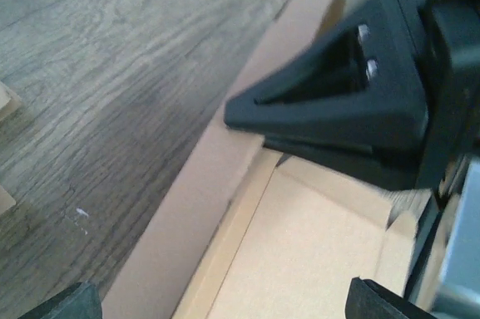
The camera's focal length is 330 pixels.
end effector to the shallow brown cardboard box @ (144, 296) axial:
0.02 metres
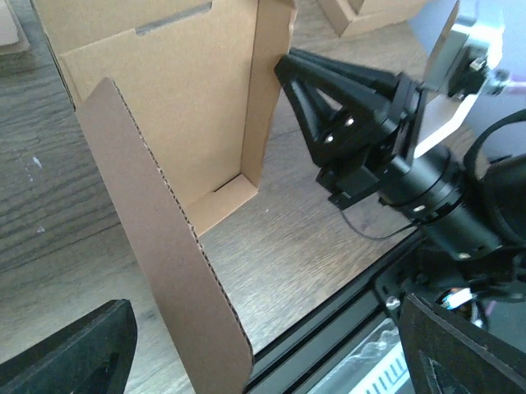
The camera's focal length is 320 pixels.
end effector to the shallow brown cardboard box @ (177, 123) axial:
0.16 metres
